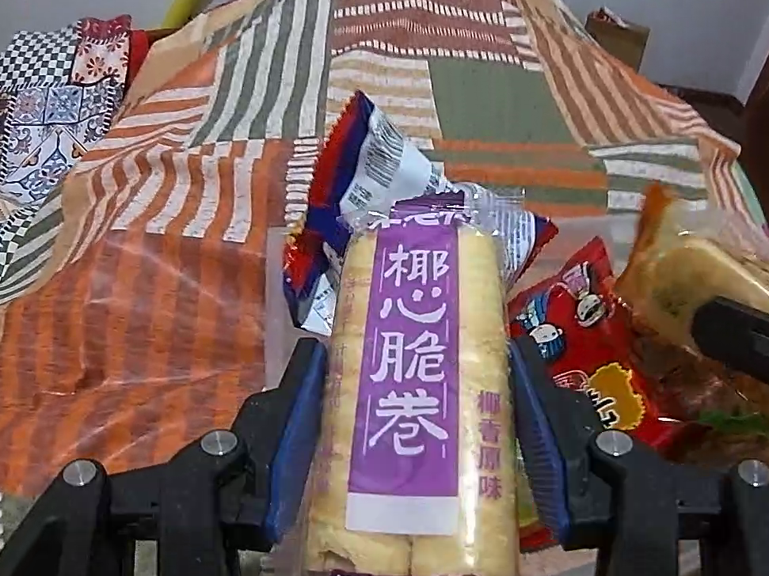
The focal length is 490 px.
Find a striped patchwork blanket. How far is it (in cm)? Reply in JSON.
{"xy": [116, 336], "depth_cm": 21.1}
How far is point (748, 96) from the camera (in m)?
1.862
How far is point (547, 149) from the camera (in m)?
0.353
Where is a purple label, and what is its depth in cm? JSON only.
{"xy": [402, 471], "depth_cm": 8.5}
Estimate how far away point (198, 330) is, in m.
0.229
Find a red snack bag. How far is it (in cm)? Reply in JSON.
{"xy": [574, 315], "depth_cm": 19.0}
